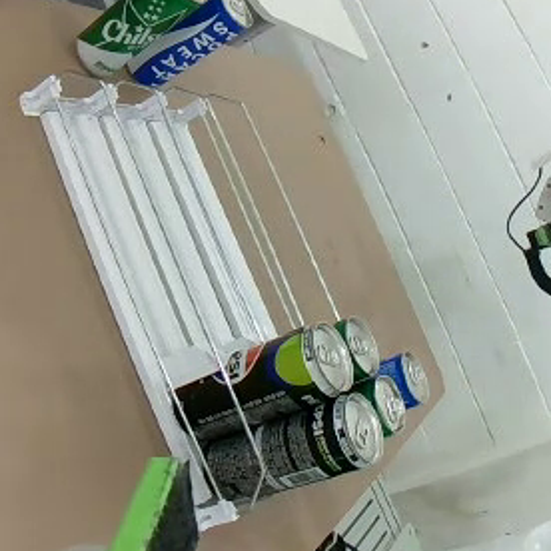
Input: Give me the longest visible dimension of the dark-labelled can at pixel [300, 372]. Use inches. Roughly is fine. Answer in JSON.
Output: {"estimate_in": 5}
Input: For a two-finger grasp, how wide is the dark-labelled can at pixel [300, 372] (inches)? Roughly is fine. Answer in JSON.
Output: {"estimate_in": 2}
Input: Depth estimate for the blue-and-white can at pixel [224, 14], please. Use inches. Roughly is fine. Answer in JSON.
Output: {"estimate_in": 26}
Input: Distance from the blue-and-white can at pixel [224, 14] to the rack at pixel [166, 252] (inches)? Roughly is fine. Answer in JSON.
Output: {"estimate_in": 9}
